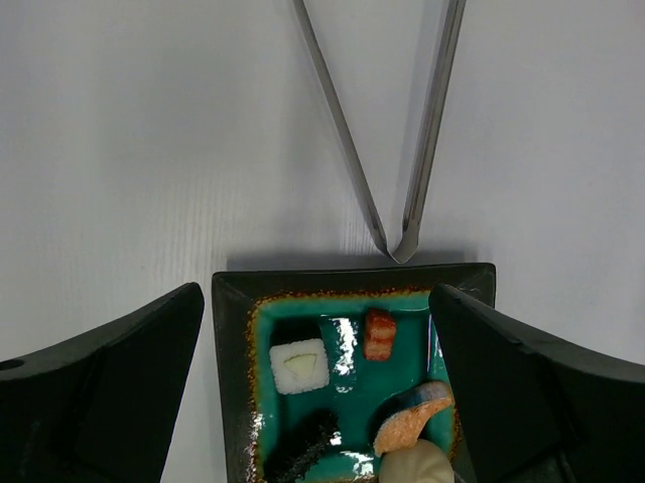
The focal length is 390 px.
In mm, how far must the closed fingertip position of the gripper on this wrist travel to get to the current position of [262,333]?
157

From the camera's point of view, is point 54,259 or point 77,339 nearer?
point 77,339

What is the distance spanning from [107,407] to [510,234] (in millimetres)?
300

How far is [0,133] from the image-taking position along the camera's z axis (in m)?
0.265

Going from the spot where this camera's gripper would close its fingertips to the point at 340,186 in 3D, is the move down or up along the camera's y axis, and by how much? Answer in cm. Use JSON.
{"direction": "up", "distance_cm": 6.3}

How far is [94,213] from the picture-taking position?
28.0 cm

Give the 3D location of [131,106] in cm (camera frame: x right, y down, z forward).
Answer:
(-13.3, -9.6, 26.9)

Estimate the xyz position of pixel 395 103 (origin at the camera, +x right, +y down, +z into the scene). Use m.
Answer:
(0.052, -0.103, 0.283)

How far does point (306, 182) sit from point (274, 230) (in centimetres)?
4.3

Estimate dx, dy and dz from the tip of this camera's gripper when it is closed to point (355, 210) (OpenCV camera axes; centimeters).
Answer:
(2.5, -4.5, 14.6)

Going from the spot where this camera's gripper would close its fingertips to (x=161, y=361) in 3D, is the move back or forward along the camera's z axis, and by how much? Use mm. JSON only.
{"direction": "back", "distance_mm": 37}

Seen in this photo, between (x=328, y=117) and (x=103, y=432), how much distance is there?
0.244 m

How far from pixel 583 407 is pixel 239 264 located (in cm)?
25.4

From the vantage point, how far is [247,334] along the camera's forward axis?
28.6 cm

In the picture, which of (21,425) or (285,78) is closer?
(21,425)

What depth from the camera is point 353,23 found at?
27.1cm

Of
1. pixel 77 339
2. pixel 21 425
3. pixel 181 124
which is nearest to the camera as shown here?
pixel 21 425

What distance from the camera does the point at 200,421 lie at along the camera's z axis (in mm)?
316

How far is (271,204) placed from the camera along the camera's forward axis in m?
0.289

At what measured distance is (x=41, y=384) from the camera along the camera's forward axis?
0.210ft

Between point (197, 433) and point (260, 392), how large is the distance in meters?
0.071

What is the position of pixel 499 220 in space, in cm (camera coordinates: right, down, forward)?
(13.7, -1.9, 30.6)

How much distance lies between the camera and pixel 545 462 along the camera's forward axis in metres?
0.078

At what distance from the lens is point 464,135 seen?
0.957 ft

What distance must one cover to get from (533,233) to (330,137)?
0.178 meters

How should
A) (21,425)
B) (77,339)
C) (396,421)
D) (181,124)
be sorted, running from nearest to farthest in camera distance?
(21,425) < (77,339) < (181,124) < (396,421)

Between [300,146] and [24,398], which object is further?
[300,146]
